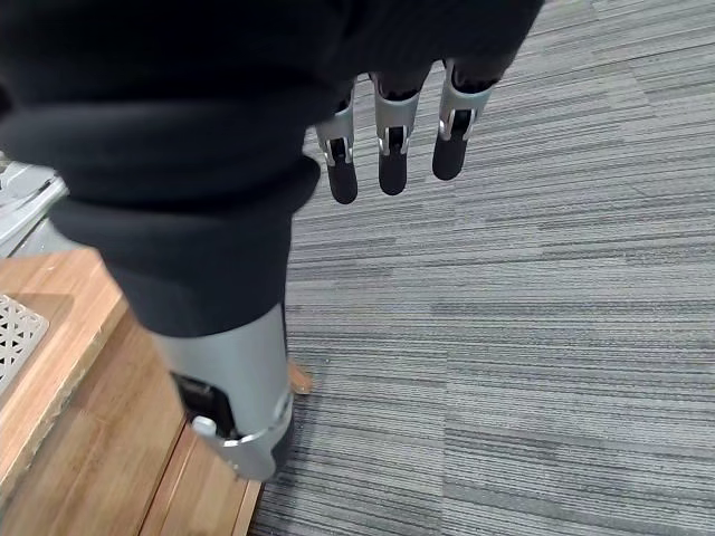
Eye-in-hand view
**Question:** Camera-to-spot at pixel 366,327 range? Measure in centimeters.
**Answer:** 74.8 centimetres.

**Question:** Camera-to-spot at pixel 495,495 range? Measure in centimeters.
**Answer:** 52.4 centimetres.

**Question:** Camera-to-spot at pixel 492,159 range? Measure in centimeters.
**Answer:** 91.5 centimetres.

**Question:** Camera-to-spot at pixel 332,216 range? Measure in centimeters.
**Answer:** 95.0 centimetres.

**Question:** Camera-to-spot at pixel 134,207 range? Measure in centimeters.
**Answer:** 6.7 centimetres.

**Question:** Camera-to-spot at pixel 269,468 range? Measure in centimeters.
**Answer:** 12.8 centimetres.

